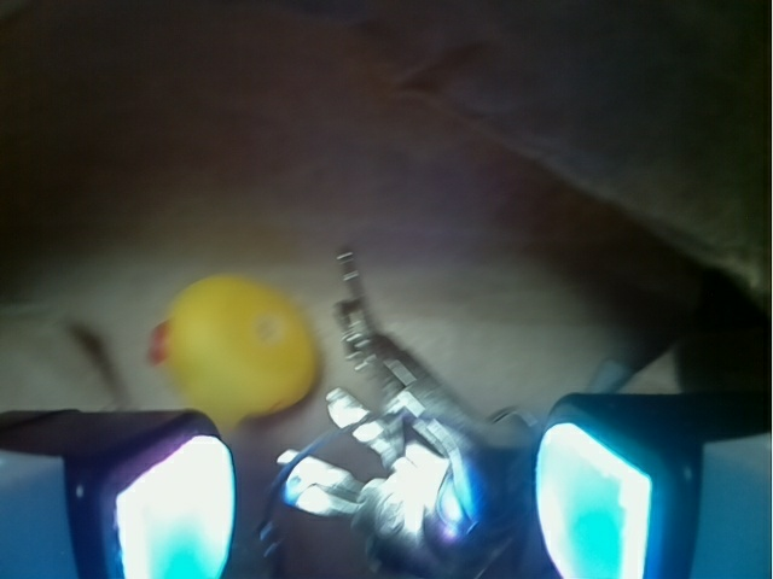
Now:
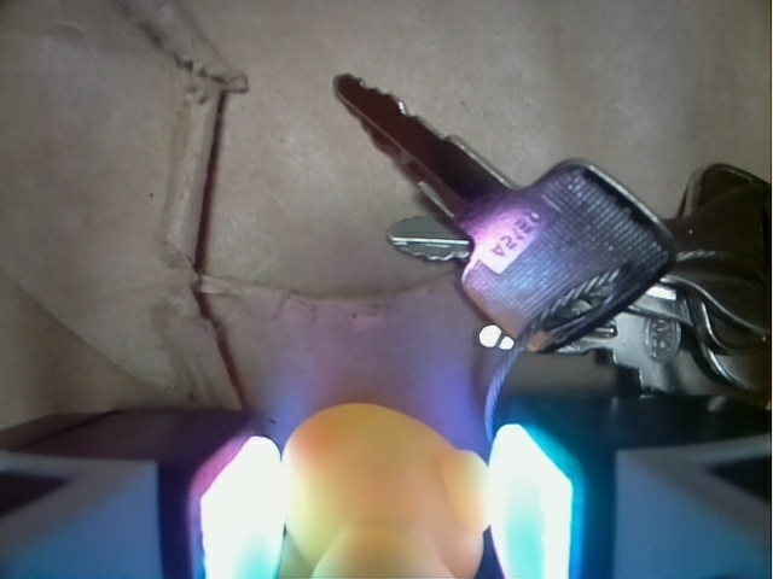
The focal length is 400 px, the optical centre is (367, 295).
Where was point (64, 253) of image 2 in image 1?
out of view
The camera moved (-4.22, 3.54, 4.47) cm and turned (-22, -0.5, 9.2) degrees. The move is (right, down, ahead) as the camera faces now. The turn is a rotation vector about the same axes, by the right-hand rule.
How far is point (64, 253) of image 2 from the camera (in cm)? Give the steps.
Match in image 1: out of view, so can't triangulate
Estimated depth ≈ 6.1 cm
